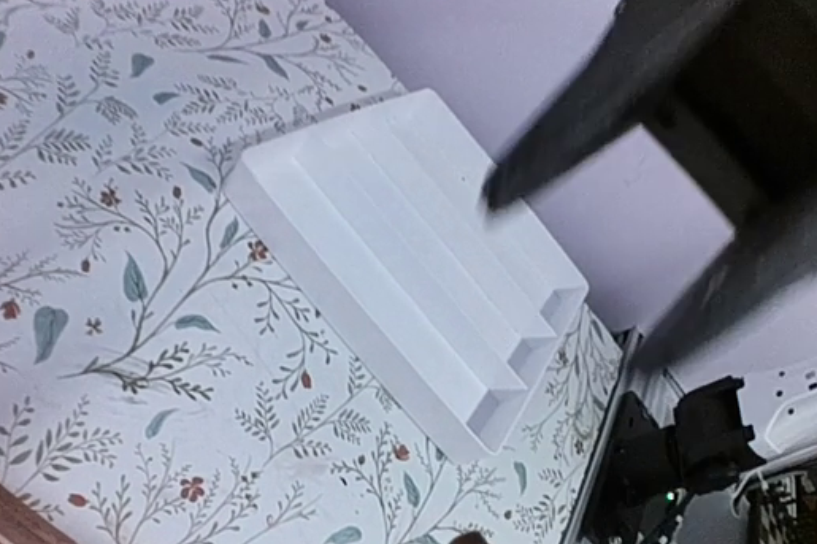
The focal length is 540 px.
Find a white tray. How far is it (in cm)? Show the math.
Position in the image: (454, 302)
Endpoints: (313, 125), (532, 389)
Apparent size = √((532 - 313)² + (389 - 125)²) = 343 px
Actual size ≈ 26.4 cm
Depth = focal length × actual size / apparent size = 540 × 26.4 / 343 = 41.6 cm
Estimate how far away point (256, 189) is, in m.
0.32
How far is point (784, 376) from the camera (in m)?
0.39
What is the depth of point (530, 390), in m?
0.41
